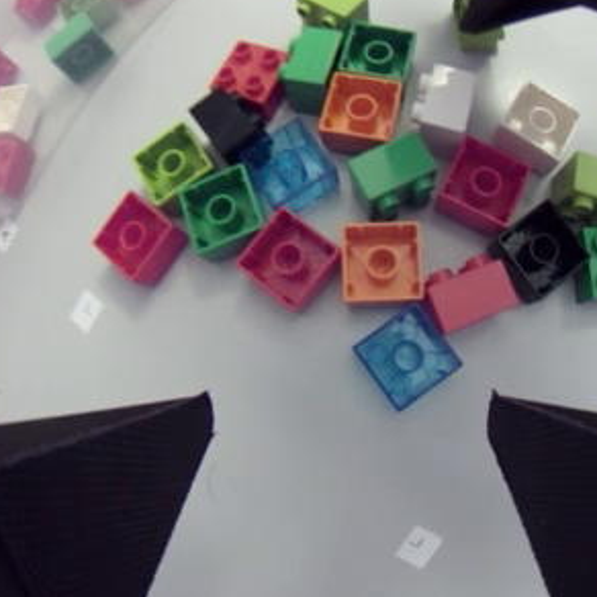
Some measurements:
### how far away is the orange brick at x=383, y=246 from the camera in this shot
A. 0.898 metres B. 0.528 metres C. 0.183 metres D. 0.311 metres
C

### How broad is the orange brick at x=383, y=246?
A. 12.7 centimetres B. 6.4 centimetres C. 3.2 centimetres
C

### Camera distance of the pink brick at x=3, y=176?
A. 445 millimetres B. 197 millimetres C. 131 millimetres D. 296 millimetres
B

